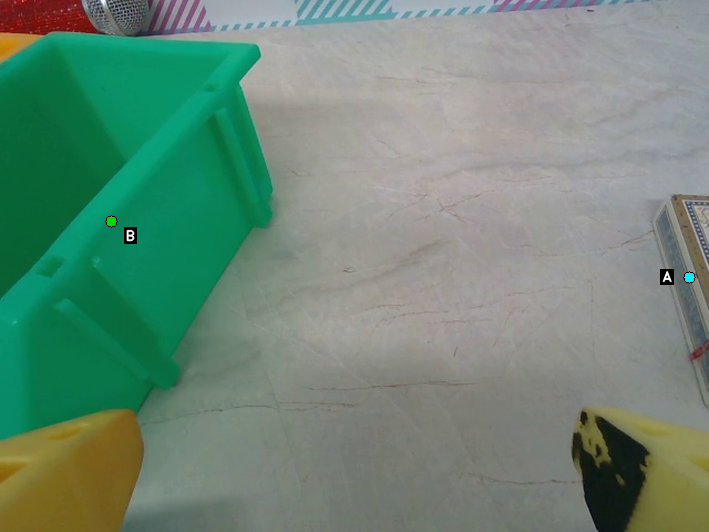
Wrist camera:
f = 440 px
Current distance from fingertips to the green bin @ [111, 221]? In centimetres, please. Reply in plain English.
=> About 9.4 centimeters from the green bin @ [111, 221].
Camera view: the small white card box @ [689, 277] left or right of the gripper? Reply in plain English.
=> That's right.
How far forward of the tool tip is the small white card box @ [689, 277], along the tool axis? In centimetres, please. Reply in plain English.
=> About 8.3 centimeters, forward only.
